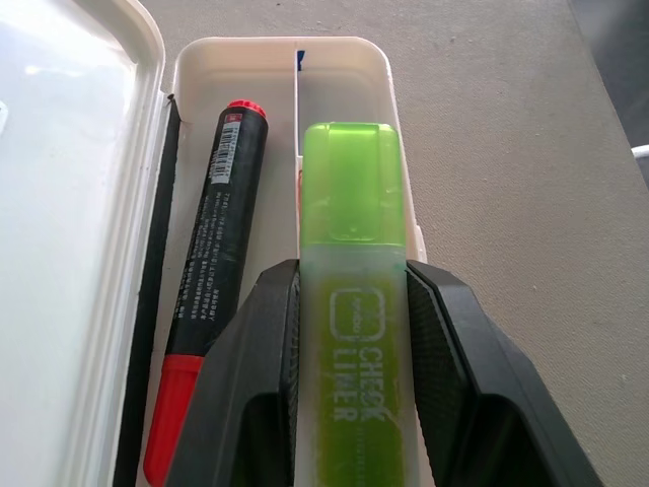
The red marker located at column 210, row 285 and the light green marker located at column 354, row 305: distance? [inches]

Looks like 2.2 inches.

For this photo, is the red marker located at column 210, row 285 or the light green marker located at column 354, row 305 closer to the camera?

The light green marker, by the look of it.

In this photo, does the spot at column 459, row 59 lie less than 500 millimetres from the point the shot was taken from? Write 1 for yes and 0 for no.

1

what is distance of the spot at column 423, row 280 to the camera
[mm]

It's roughly 81 millimetres from the lens.

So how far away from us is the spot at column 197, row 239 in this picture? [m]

0.127 metres from the camera.

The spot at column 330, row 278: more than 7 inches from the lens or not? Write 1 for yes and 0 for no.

0

